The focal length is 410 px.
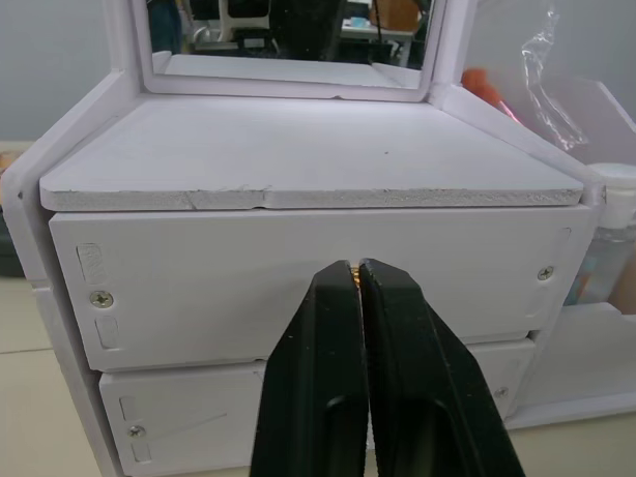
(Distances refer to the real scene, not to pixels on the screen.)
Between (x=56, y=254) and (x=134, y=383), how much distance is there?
0.05 m

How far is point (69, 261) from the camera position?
0.332 ft

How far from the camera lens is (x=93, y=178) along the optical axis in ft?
0.34

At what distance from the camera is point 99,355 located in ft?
0.38

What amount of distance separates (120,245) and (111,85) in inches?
3.87

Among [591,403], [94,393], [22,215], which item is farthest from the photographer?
[591,403]

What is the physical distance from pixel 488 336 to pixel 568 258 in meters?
0.04

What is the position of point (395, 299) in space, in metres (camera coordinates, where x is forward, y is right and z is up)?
(0.074, 0.014, -0.011)

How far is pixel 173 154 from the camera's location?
4.97 inches

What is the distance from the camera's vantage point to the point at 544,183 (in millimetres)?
126

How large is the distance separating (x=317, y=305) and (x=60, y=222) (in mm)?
68

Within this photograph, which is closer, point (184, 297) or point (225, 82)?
point (184, 297)

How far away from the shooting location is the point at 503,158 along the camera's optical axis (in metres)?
0.15

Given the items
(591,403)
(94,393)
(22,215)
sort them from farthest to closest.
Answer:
(591,403)
(94,393)
(22,215)

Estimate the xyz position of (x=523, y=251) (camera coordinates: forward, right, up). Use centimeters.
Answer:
(12.4, 6.3, -0.4)

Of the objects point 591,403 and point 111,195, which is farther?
point 591,403

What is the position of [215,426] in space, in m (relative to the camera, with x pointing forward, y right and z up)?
(0.141, -0.036, -0.066)

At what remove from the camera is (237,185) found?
0.10 m

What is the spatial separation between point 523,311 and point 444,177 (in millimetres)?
54

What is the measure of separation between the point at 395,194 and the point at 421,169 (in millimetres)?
22

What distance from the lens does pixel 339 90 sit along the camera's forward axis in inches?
8.60

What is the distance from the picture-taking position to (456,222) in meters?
0.12
